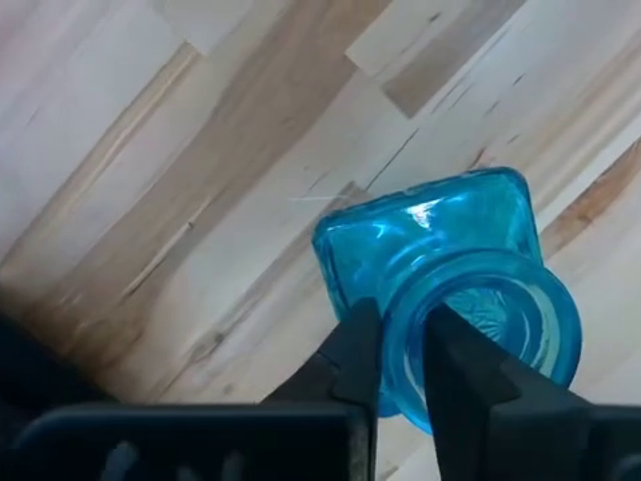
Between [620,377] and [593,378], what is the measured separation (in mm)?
15

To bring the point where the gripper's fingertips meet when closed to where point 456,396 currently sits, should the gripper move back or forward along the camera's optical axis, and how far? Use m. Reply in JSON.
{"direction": "back", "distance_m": 0.034}

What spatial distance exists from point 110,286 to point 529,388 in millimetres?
218

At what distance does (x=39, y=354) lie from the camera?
21.9 centimetres

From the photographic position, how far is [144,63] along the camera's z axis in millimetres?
210

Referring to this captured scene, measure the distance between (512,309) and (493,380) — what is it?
58 mm

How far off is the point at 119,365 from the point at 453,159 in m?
0.203

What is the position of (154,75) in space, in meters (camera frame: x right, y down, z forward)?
(-0.077, -0.077, 0.210)

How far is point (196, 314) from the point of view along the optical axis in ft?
0.758

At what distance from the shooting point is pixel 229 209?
0.220 meters

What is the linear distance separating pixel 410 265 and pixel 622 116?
16.5 centimetres

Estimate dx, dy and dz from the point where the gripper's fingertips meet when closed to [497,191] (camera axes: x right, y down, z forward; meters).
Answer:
(0.030, -0.034, 0.013)

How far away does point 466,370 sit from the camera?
68 millimetres

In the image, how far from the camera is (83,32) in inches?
8.22

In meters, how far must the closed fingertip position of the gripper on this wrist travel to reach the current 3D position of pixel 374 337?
0.028

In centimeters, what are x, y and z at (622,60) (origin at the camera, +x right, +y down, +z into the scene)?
(14.7, -8.8, 19.5)

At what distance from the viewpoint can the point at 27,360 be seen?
218 millimetres

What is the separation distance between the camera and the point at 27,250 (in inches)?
9.03

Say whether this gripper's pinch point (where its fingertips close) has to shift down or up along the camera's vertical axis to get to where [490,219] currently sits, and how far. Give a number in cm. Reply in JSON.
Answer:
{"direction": "up", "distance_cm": 2.6}

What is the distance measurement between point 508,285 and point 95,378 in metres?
0.220

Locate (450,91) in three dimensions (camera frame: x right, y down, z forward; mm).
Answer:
(63, -72, 203)

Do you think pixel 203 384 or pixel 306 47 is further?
pixel 203 384

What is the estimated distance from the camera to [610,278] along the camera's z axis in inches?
8.44

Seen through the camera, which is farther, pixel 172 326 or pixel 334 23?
pixel 172 326
